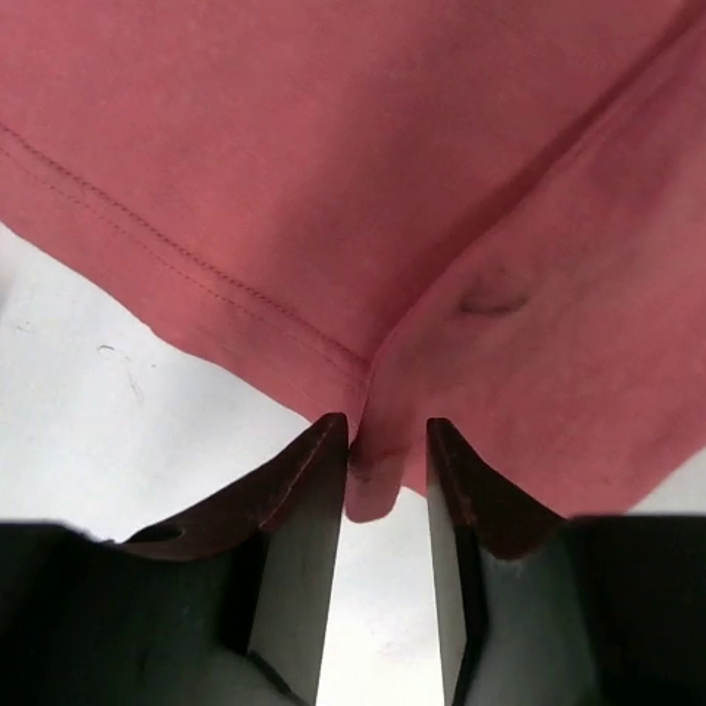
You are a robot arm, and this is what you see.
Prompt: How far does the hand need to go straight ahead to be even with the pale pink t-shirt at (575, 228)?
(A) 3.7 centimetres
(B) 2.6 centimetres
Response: B

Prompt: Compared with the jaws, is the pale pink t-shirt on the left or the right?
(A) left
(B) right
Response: B

